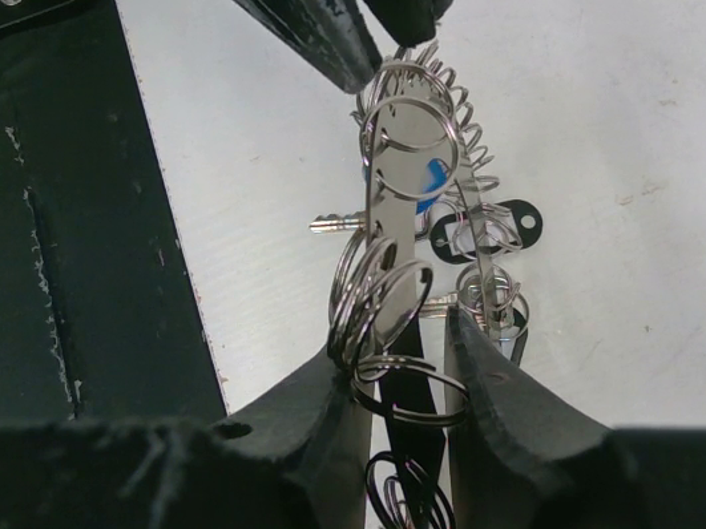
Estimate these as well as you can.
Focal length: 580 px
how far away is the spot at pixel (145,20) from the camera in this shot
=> 29.8 cm.
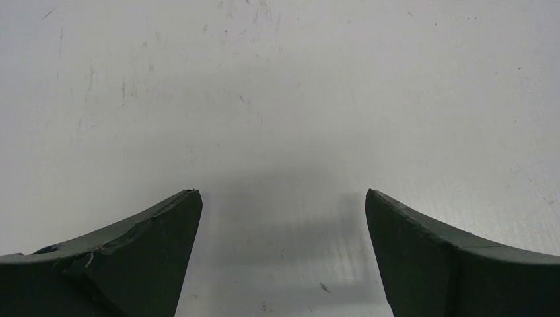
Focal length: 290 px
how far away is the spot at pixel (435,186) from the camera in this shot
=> 18.2 cm.
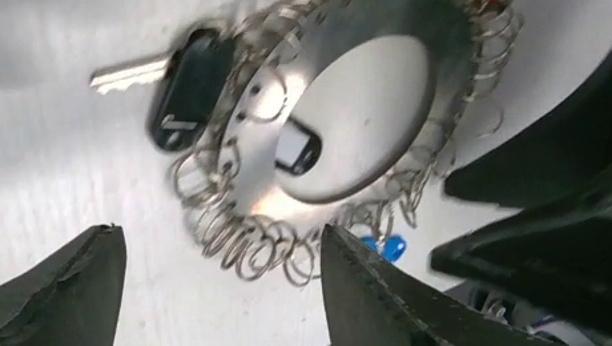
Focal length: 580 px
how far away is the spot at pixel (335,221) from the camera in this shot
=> 31.6 cm.
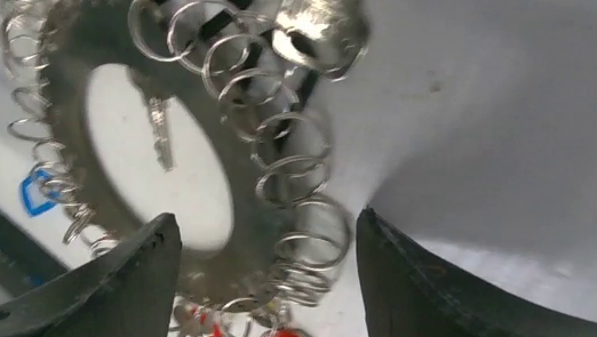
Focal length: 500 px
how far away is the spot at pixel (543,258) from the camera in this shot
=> 12.6 cm.
